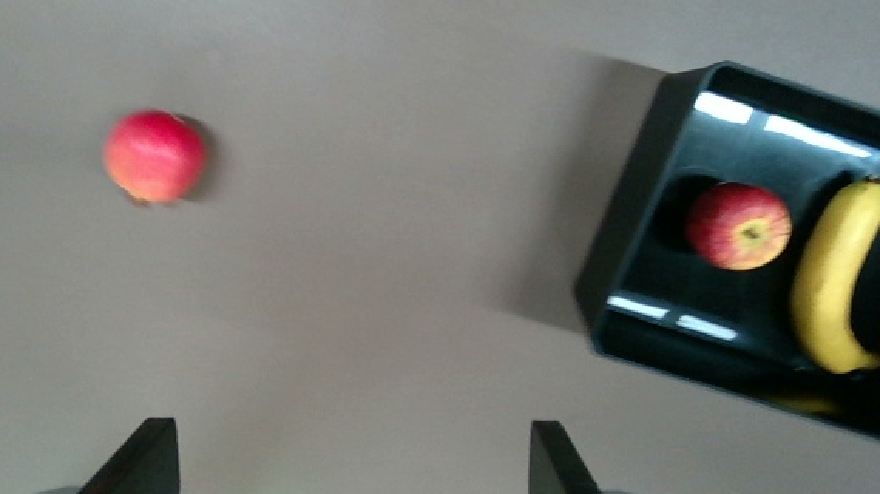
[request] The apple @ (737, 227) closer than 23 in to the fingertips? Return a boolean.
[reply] True
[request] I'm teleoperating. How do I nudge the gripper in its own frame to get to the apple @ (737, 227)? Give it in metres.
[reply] 0.291 m right / 0.033 m up / 0.324 m forward
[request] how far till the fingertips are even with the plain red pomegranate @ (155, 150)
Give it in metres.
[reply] 0.343 m
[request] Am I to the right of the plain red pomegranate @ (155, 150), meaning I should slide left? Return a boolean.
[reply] True
